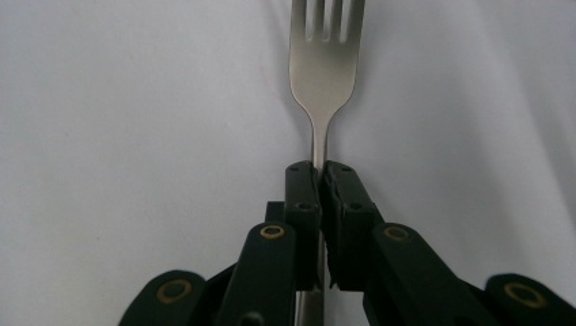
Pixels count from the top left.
From this vantage point, how far off is point column 389, row 188?
[A] 16.1 centimeters
[B] 32.2 centimeters
[C] 22.8 centimeters
[D] 11.4 centimeters
Answer: D
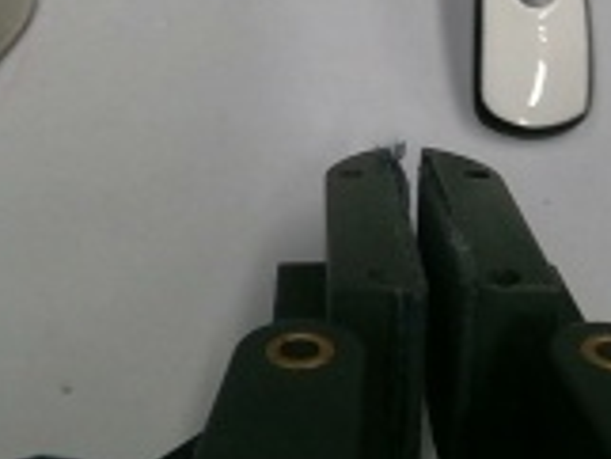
From this vantage point, how far off is point column 172, row 290?
[A] 35.7 centimeters
[B] 11.5 centimeters
[C] 6.5 centimeters
[D] 20.2 centimeters
Answer: B
